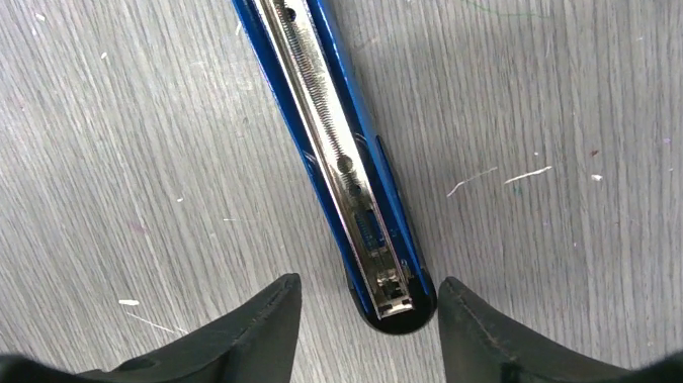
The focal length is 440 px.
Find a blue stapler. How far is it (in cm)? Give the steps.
Position in the image: (283, 11)
Opposite edges: (305, 163), (377, 134)
Apparent span = sqrt((377 - 305)^2 + (163 - 134)^2) = 78 px
Actual span ≈ 2.4 cm
Depth = focal length * actual span / apparent span = 440 * 2.4 / 78 = 13.5 cm
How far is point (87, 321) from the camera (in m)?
0.19
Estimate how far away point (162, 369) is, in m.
0.07
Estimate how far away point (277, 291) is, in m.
0.12
